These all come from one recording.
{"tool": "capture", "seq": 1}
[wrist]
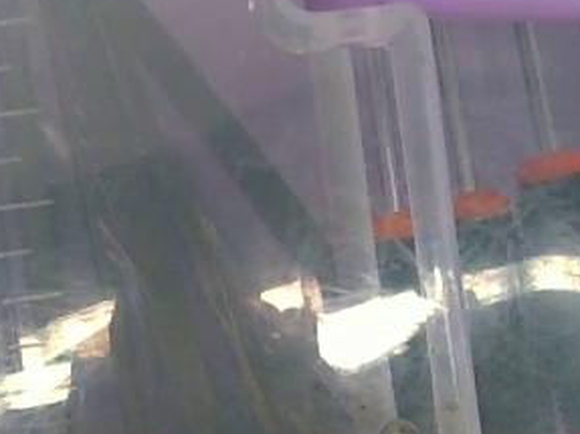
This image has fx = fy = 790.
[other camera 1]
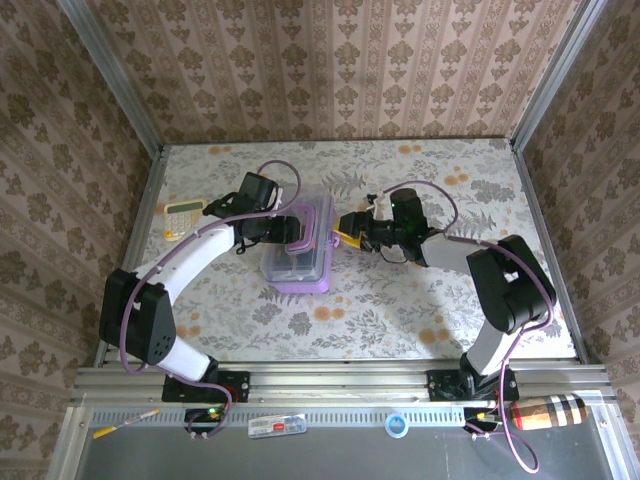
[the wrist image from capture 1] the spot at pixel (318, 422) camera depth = 9.9 cm.
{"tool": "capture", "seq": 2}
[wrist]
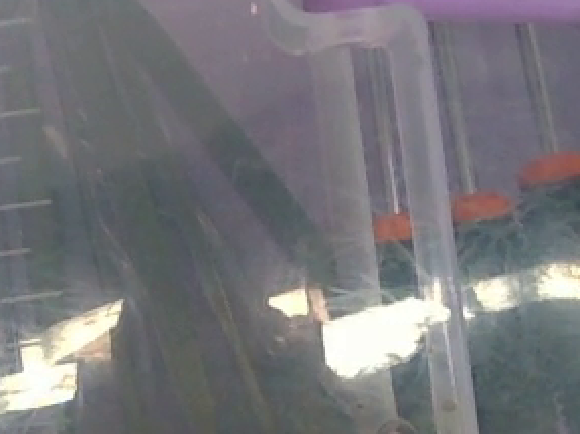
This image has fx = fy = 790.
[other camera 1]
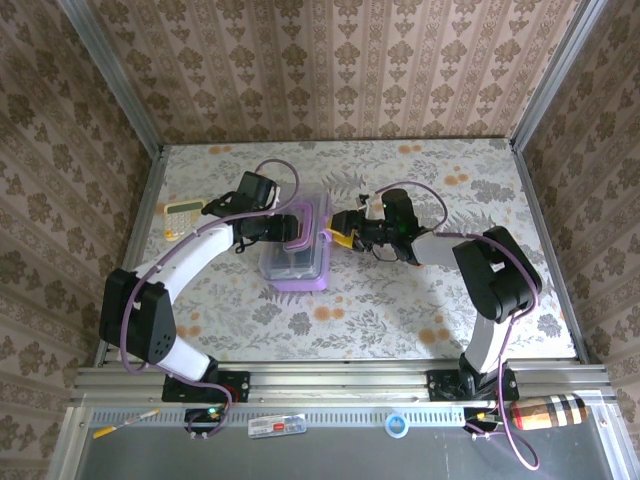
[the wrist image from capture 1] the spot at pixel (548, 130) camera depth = 14.7 cm.
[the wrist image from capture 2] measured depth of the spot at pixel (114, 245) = 12.1 cm.
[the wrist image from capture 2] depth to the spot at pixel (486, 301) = 12.2 cm.
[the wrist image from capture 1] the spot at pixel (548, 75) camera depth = 15.0 cm.
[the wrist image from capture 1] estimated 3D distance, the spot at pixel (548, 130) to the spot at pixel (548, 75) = 1.1 cm.
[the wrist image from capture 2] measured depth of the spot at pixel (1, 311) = 11.5 cm.
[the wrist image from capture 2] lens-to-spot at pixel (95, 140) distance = 12.6 cm.
